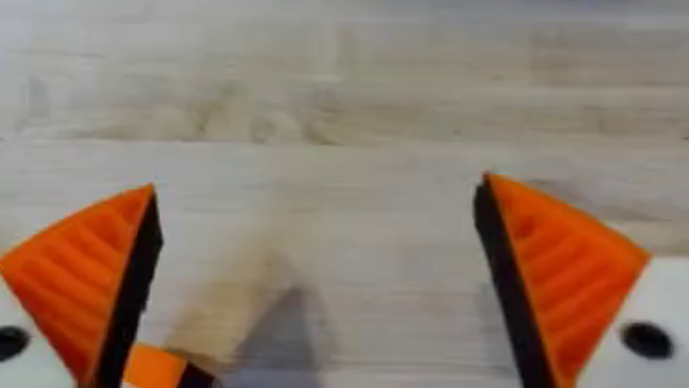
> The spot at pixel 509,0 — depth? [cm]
48 centimeters
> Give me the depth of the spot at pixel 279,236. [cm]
41 centimeters
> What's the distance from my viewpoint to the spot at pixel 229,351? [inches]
15 inches
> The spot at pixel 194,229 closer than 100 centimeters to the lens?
yep
